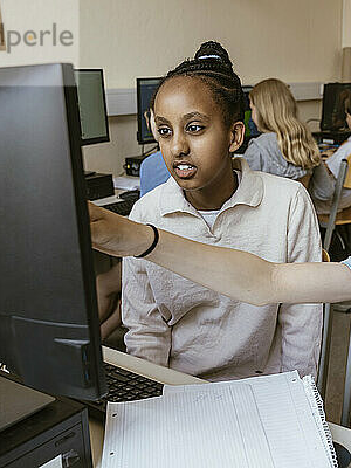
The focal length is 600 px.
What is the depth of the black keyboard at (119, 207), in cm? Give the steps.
Opposite edges: (100, 205), (135, 202)
Real size ≈ 13.5 cm
Size in the image = sqrt((135 - 100)^2 + (205 - 202)^2) = 35 px
Depth = focal length * real size / size in the image = 600 * 13.5 / 35 = 231.4 cm
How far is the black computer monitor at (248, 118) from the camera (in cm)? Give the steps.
Opposite edges: (248, 85), (252, 138)
Real size ≈ 31.0 cm
Size in the image = sqrt((252 - 248)^2 + (138 - 85)^2) = 53 px
Depth = focal length * real size / size in the image = 600 * 31.0 / 53 = 350.9 cm
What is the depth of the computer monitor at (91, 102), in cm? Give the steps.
Opposite edges: (88, 68), (96, 144)
Real size ≈ 32.7 cm
Size in the image = sqrt((96 - 88)^2 + (144 - 68)^2) = 76 px
Depth = focal length * real size / size in the image = 600 * 32.7 / 76 = 258.2 cm
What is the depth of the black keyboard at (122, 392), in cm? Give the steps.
Opposite edges: (104, 367), (162, 390)
Real size ≈ 9.4 cm
Size in the image = sqrt((162 - 104)^2 + (390 - 367)^2) = 62 px
Depth = focal length * real size / size in the image = 600 * 9.4 / 62 = 91.0 cm
